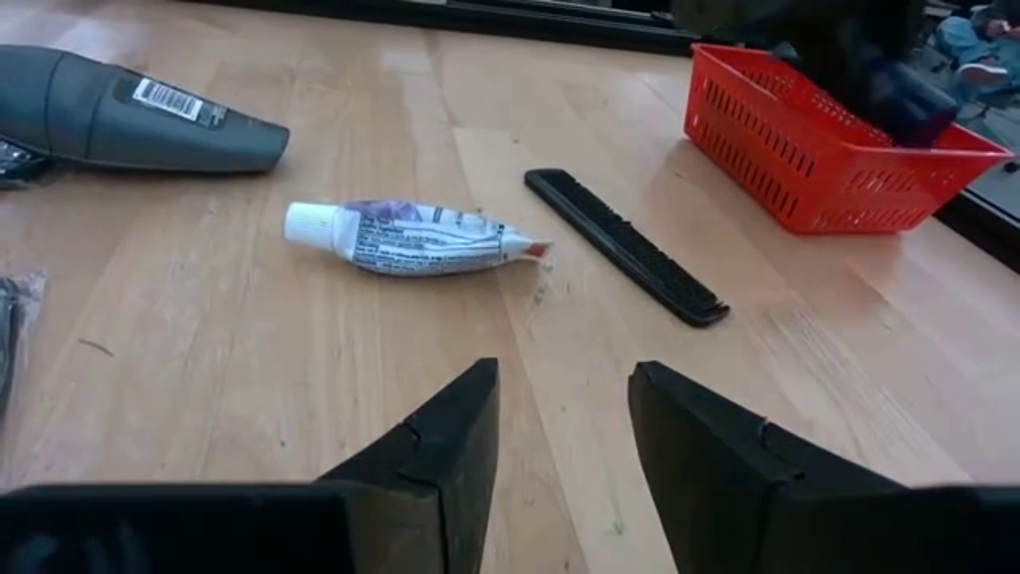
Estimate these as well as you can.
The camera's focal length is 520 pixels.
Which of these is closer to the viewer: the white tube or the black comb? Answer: The white tube.
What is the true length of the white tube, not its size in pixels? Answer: 92 millimeters or so.
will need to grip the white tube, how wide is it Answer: It's about 27 millimeters across.
